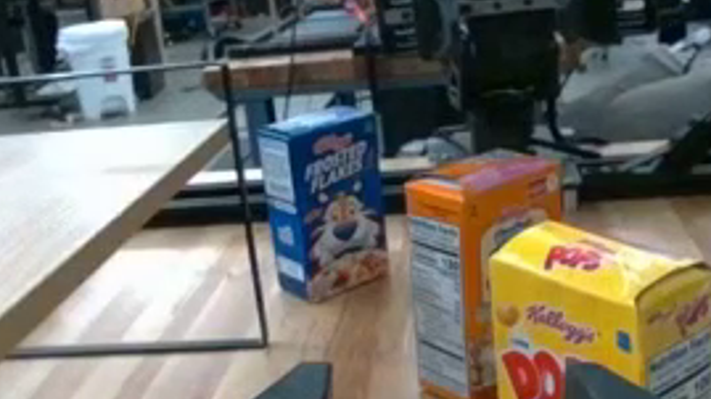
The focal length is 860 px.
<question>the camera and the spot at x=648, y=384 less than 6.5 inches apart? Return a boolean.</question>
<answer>false</answer>
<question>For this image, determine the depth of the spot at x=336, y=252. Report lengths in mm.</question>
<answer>The distance between the lens and the spot at x=336, y=252 is 603 millimetres.</answer>
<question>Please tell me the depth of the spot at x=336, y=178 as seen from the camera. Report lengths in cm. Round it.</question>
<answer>From the lens, the spot at x=336, y=178 is about 59 centimetres away.</answer>
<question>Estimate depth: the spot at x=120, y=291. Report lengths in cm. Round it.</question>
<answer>The spot at x=120, y=291 sits 66 centimetres from the camera.</answer>
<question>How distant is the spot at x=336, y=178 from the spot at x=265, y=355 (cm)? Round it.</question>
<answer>Straight-line distance, the spot at x=265, y=355 to the spot at x=336, y=178: 13 centimetres.</answer>
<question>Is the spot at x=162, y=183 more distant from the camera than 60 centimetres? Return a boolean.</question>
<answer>false</answer>
